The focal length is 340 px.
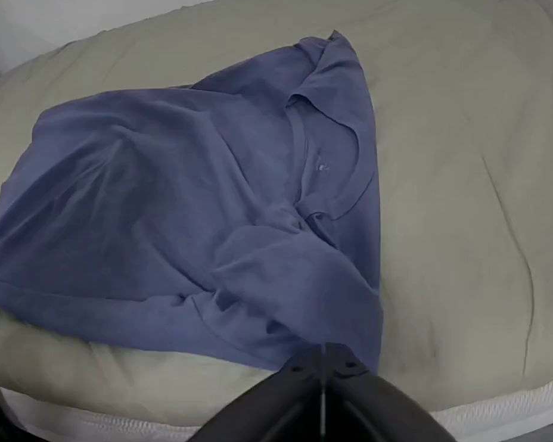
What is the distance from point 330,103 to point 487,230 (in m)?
0.224

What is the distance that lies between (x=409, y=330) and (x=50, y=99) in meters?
0.826

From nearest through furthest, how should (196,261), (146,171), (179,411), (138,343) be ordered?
1. (179,411)
2. (138,343)
3. (196,261)
4. (146,171)

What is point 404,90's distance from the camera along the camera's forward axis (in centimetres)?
39.8

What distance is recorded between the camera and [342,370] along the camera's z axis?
9.1cm

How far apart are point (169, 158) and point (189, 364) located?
0.232 meters

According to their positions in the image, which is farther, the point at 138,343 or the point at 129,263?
the point at 129,263

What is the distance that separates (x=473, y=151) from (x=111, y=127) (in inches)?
18.58

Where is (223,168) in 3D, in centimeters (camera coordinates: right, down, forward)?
(-5.6, -5.4, 34.7)

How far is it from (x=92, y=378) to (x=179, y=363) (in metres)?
0.086

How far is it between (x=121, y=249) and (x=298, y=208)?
0.573 feet

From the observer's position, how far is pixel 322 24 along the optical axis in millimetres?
597

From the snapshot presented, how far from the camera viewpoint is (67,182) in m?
0.395

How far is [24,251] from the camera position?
33.3cm

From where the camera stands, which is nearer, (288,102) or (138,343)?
(138,343)

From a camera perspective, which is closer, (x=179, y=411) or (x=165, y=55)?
(x=179, y=411)

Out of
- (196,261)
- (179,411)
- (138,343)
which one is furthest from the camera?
(196,261)

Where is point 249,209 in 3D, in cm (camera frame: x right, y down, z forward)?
(-2.4, -1.0, 31.0)

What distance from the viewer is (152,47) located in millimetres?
700

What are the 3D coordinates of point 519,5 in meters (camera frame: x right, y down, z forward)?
(0.571, -0.523, 0.555)

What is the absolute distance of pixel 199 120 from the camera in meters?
0.397

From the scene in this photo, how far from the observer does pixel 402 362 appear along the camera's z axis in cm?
21.1

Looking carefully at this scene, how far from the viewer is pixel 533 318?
0.649 ft
